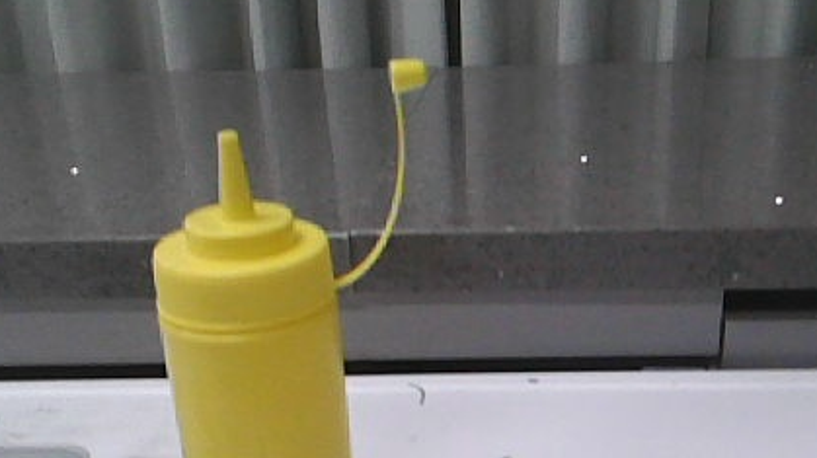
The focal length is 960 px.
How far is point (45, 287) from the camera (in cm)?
58.8
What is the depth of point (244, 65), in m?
1.196
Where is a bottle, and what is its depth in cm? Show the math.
Pixel: (244, 273)
Edge pixels: (176, 409), (345, 388)
Apparent size = √((345 − 176)² + (409 − 388)²) = 170 px
Actual size ≈ 6.0 cm
Distance = focal length × actual size / apparent size = 960 × 6.0 / 170 = 33.9 cm
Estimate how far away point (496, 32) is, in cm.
113.3
